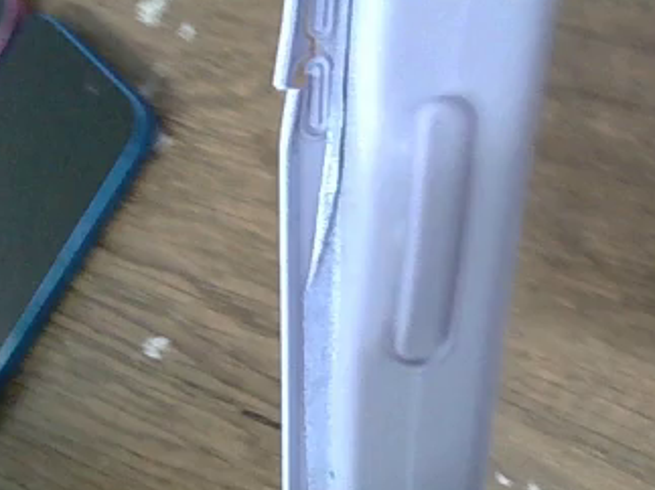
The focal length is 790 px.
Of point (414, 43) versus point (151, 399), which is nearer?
point (414, 43)

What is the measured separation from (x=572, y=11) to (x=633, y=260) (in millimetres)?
67

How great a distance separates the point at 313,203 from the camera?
0.404 feet

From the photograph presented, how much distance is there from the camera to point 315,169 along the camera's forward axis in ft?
0.399

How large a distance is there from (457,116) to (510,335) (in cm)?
16.3

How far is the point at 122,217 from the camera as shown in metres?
0.269

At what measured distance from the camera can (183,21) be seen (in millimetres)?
264

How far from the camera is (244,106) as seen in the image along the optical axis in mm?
249

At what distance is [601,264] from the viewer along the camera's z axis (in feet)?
0.631

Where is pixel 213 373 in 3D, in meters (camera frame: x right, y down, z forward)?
(-0.034, 0.039, 0.246)

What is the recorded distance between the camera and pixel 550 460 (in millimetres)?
194

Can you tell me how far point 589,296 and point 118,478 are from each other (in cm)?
16.1

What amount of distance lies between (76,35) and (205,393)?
12.7 cm

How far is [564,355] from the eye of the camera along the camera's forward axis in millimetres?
195

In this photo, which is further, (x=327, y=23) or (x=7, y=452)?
(x=7, y=452)

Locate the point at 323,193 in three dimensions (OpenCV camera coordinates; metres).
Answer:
(0.000, -0.008, 0.121)

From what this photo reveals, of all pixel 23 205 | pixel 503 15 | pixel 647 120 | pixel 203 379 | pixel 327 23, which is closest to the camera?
pixel 503 15

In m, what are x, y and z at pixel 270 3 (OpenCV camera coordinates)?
(-0.017, -0.074, 0.248)

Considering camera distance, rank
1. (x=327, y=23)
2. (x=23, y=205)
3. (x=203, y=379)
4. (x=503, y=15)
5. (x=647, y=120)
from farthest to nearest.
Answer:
1. (x=23, y=205)
2. (x=203, y=379)
3. (x=647, y=120)
4. (x=327, y=23)
5. (x=503, y=15)

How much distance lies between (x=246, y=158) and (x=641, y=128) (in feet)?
0.384

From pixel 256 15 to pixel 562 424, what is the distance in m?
0.153

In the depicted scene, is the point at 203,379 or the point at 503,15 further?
the point at 203,379

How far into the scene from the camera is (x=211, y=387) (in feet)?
0.807
